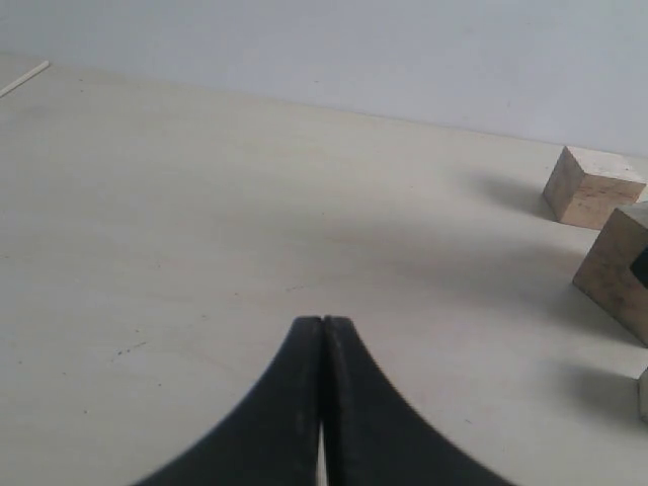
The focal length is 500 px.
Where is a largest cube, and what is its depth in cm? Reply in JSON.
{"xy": [590, 182], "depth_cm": 46.4}
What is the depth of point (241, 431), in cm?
7.1
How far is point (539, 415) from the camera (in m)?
0.308
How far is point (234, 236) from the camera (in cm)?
41.9
